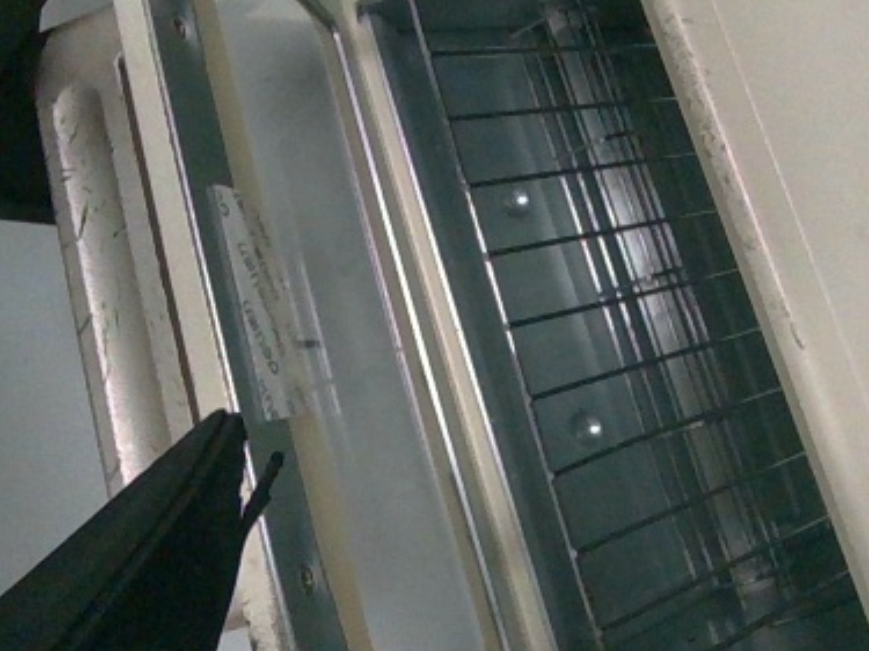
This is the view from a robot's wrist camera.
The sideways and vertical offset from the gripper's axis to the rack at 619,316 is 3.9 centimetres right and 15.9 centimetres down.
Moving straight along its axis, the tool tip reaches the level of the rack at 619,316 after 23.2 centimetres.
